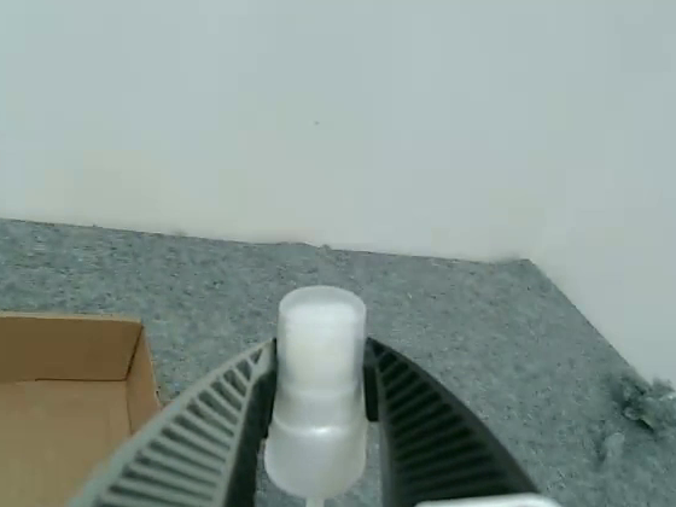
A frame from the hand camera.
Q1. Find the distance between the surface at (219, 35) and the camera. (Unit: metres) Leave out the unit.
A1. 0.44

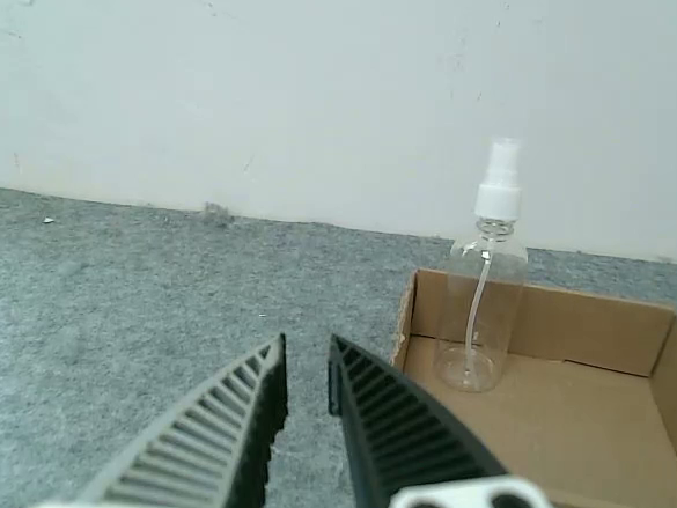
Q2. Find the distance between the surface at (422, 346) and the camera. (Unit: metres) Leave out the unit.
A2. 0.36

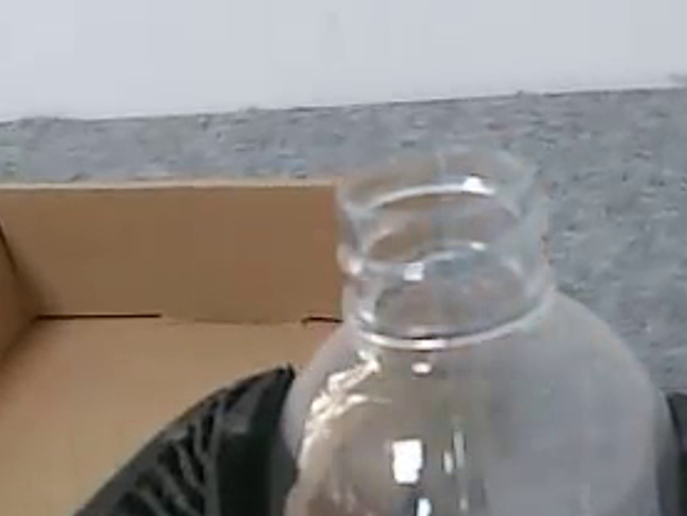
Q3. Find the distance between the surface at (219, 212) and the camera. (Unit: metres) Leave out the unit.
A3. 0.37

